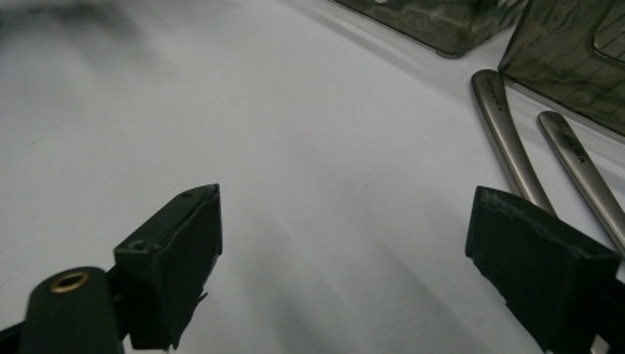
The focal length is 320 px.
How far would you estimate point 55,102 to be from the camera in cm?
20.0

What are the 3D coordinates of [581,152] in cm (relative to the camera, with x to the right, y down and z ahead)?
(12.5, -1.2, 14.6)

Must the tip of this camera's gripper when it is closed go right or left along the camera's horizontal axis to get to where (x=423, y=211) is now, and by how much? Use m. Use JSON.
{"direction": "right", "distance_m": 0.039}

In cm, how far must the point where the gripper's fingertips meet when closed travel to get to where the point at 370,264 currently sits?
3.0

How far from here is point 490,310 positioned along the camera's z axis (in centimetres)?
11.0

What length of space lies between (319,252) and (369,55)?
0.14 metres

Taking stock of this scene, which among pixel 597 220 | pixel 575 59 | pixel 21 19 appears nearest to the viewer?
pixel 597 220

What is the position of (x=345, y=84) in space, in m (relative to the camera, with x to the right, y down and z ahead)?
(0.021, -0.056, 0.192)

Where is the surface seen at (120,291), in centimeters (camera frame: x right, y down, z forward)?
(-3.7, 2.2, 6.2)

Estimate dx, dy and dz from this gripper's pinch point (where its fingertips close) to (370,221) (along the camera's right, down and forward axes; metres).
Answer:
(0.016, 0.010, 0.022)

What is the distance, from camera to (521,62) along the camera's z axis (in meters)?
0.17

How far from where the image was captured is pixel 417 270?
4.72 inches

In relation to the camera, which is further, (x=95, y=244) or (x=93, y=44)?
(x=93, y=44)

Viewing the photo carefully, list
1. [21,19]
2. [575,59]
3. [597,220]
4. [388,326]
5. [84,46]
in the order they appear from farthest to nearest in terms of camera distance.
1. [21,19]
2. [84,46]
3. [575,59]
4. [597,220]
5. [388,326]

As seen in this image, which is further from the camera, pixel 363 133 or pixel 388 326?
pixel 363 133

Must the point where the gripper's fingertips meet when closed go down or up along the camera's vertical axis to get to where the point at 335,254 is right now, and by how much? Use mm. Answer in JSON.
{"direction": "down", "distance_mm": 22}

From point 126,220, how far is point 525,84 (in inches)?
8.49

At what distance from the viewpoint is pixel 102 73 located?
8.58 inches

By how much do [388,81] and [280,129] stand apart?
0.236 feet

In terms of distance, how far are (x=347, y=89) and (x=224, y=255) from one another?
4.63 inches

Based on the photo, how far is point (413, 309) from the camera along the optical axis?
0.11 m

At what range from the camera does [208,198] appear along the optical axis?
0.08 meters

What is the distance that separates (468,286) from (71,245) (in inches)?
6.36

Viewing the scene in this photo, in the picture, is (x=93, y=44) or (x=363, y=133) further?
(x=93, y=44)

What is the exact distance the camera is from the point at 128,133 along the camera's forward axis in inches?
7.02

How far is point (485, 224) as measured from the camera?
3.38 inches
